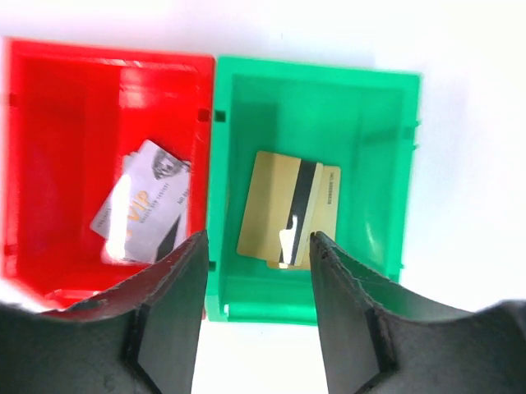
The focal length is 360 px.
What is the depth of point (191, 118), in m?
0.286
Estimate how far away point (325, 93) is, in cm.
23.5
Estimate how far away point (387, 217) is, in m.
0.226
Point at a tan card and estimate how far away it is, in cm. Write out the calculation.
Position in the image: (286, 176)
Endpoints: (268, 260), (291, 157)
Size in the image = sqrt((291 - 268)**2 + (260 - 157)**2) = 106 px
Real size ~ 8.6 cm
Depth = focal length * real size / size in the image = 360 * 8.6 / 106 = 29.2 cm
